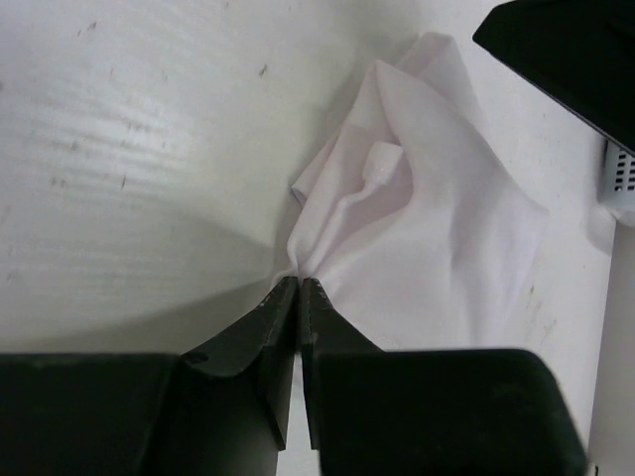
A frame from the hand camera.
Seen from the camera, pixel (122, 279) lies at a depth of 11.2cm.
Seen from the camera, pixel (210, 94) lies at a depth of 12.5cm.
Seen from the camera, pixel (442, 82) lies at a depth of 21.1cm.
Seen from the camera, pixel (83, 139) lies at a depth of 10.2cm.
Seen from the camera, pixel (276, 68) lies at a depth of 14.2cm.
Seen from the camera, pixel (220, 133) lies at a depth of 12.9cm.
